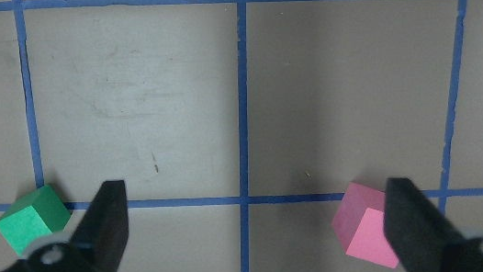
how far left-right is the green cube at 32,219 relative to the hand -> The lateral offset of the green cube at 32,219 from the gripper fingertips is 22.3 cm to the left.
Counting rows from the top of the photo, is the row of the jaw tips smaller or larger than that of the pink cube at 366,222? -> The row number is smaller for the jaw tips.
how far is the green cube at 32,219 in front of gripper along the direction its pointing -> Looking down the gripper's axis, the fingertips are behind the green cube at 32,219 by 26.8 cm.
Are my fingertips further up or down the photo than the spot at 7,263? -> In the photo, the fingertips appear further up.
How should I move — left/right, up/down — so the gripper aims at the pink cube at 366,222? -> Before approaching the pink cube at 366,222, the arm must first move 13.4 cm to the right and 16.6 cm down.
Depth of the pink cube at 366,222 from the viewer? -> The image puts the pink cube at 366,222 at a depth of 45.5 cm.
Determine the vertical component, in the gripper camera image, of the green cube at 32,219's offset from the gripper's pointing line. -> For the arm to point straight at the green cube at 32,219, its up/down shift in the gripper's own frame is 16.6 cm down.
